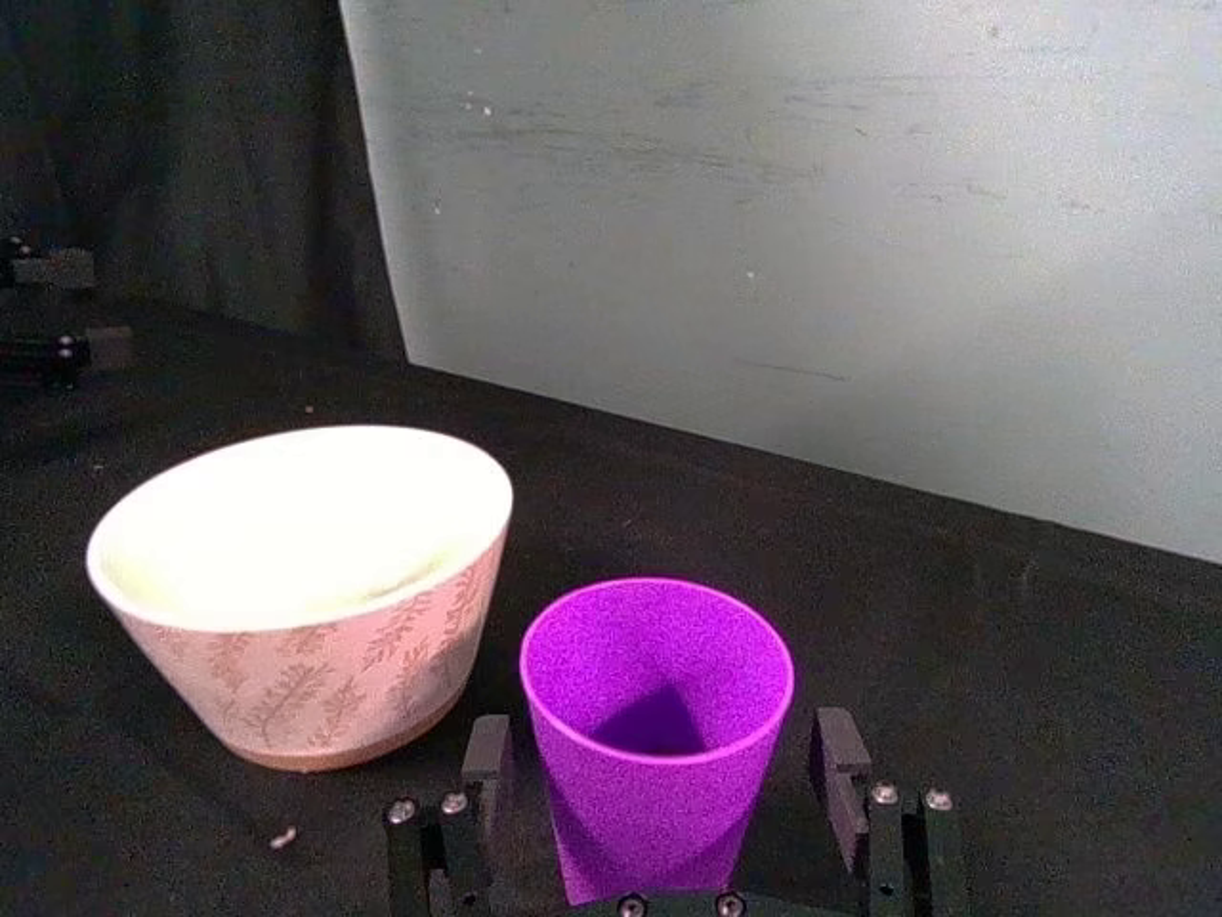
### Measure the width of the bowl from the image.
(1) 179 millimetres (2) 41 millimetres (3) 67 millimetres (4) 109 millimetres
(4) 109 millimetres

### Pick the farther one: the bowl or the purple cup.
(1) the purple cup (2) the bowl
(2) the bowl

